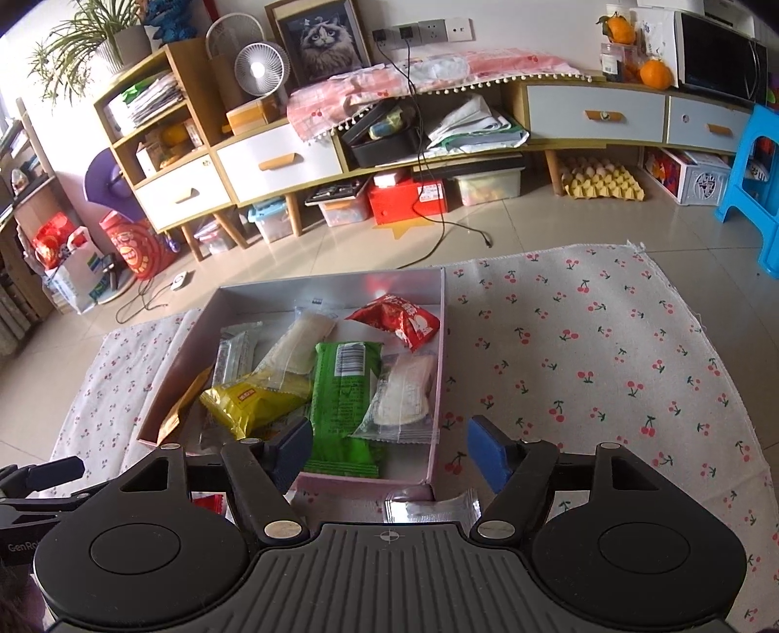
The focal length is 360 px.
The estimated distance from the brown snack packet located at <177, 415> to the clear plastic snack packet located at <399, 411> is 177 millimeters.
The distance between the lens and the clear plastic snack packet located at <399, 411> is 221 millimeters.
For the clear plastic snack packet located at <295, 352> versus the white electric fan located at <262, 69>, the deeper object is the white electric fan.
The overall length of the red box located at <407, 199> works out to 222 millimeters.
